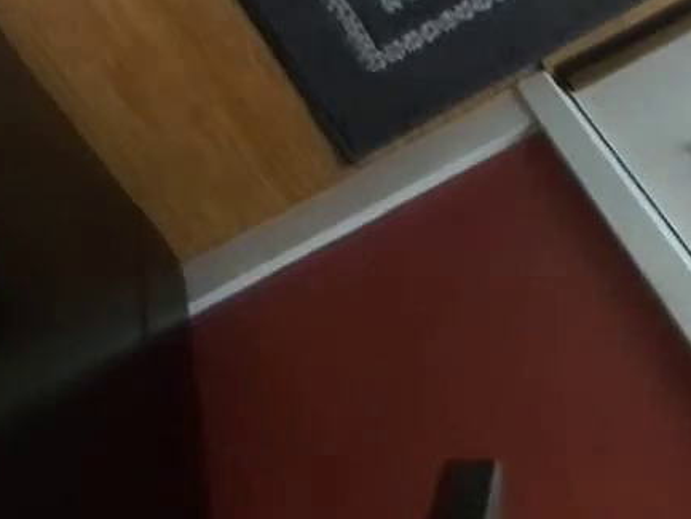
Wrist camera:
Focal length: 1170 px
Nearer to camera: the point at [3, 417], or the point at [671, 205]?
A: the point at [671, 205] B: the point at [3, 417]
B
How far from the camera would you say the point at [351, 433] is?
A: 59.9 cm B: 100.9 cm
B
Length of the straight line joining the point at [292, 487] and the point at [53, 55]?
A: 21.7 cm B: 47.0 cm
B
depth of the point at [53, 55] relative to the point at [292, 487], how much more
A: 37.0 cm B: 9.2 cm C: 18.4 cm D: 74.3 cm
C
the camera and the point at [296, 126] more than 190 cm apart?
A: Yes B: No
B
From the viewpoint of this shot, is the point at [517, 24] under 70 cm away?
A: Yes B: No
B
